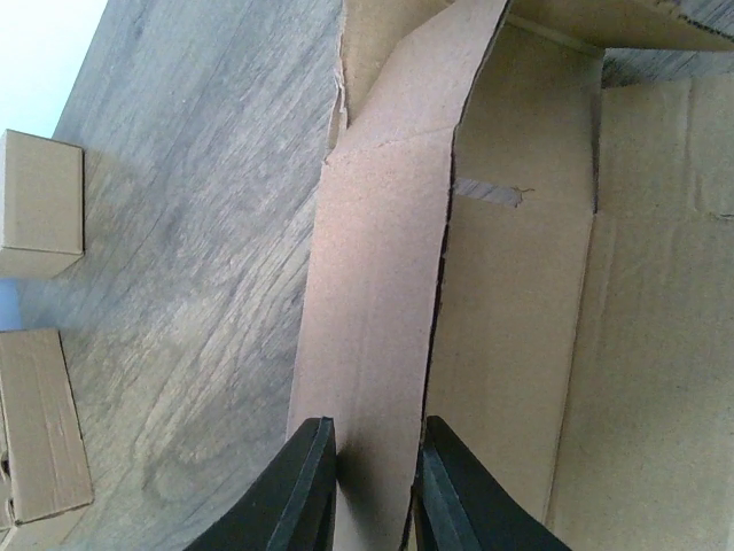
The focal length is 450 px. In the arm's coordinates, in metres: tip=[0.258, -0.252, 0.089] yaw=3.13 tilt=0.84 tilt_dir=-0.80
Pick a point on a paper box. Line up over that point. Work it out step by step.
Paper box: pixel (47, 496)
Going straight down, the gripper lands at: (374, 443)
Gap right in the image ≈ -0.377 m
Gap up in the image ≈ -0.104 m
Image right, in the arm's axes = (cos(yaw), sin(yaw)) = (cos(3.13), sin(3.13)) = (-1.000, 0.012)
Image up, in the arm's axes = (-sin(yaw), cos(yaw)) = (-0.012, -1.000)
Move = gap right · image right + gap up · image up = -0.377 · (-1.000, 0.012) + (-0.104) · (-0.012, -1.000) = (0.378, 0.099) m
New position = tip + move = (0.258, -0.252) + (0.378, 0.099) = (0.636, -0.153) m
Length of the move = √(0.378² + 0.099²) = 0.391 m
Lined up before moving (within 0.02 m)? 0.391 ≥ 0.02, so no
